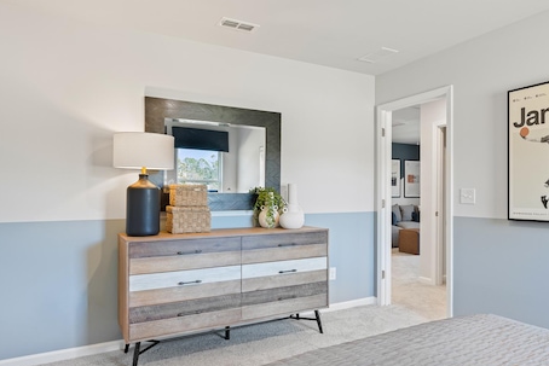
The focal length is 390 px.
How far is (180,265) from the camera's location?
2.65 m

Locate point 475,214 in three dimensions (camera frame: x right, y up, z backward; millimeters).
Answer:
(1630, -257, -3127)

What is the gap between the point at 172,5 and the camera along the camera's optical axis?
264cm

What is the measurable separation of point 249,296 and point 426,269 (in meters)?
3.15

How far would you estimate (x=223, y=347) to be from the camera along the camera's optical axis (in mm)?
2940

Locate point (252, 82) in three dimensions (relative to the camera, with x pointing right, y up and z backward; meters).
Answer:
(-0.20, 0.89, -3.53)

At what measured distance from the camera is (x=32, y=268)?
2.67m

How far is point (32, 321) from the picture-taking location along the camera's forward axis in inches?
105

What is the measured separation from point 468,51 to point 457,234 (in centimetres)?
152

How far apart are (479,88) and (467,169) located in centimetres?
65

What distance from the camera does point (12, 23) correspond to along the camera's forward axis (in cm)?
267

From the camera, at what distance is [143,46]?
3.08 metres

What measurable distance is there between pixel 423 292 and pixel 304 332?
6.56 ft

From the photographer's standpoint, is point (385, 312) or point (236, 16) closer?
point (236, 16)

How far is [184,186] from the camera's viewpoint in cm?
295

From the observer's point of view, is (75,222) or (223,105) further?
(223,105)

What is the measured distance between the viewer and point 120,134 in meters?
2.70

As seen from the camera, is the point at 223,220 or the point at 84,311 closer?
the point at 84,311

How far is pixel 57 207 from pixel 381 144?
3039 mm

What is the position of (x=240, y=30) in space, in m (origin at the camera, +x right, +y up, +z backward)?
(-0.26, 1.17, -3.04)

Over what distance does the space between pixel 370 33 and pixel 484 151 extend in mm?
1297
